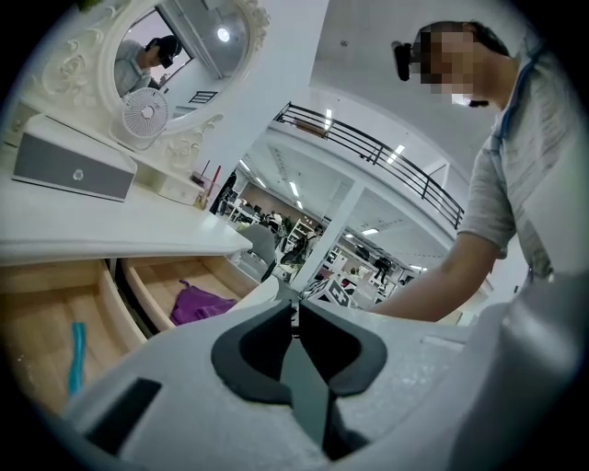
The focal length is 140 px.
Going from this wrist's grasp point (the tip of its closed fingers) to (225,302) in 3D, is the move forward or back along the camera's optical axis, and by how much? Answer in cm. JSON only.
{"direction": "forward", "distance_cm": 23.6}

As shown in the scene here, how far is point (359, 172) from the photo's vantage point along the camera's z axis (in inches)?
97.91

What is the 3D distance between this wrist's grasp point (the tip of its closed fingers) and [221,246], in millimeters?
346

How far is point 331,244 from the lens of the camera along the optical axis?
8.186ft

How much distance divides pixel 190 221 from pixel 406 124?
15.850 ft

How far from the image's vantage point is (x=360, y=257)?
260.9 cm

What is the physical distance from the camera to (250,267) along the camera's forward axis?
123.0cm

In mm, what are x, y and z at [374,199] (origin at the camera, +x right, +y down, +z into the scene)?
(1673, -676, 2677)

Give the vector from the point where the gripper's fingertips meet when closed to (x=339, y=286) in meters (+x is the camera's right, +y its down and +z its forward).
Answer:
(0.078, 0.056, 0.145)

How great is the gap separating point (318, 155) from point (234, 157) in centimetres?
234.1

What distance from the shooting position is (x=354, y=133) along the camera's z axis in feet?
9.098

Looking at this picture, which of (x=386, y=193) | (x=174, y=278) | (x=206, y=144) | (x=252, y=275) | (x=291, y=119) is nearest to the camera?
(x=174, y=278)

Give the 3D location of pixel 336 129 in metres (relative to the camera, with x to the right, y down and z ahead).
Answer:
(0.982, -2.425, 2.803)

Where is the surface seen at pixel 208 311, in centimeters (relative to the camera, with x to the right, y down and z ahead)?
(-20.6, 19.2, 27.3)

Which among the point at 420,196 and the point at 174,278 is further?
the point at 420,196

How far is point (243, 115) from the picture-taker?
582mm

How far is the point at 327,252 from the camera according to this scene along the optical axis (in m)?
2.515

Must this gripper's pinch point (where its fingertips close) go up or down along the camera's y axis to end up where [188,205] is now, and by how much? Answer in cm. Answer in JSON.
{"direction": "up", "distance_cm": 16.0}

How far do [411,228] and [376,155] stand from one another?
182.6 centimetres

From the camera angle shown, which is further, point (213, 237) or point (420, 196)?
point (420, 196)

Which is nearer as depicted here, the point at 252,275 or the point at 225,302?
the point at 225,302

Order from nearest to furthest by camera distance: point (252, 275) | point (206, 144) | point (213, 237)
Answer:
point (213, 237) → point (206, 144) → point (252, 275)

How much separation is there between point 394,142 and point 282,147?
314.7cm

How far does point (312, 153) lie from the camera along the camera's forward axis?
8.699 feet

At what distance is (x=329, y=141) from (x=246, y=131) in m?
2.813

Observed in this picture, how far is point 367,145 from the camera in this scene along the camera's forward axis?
107.26 inches

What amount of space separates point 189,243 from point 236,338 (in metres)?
0.305
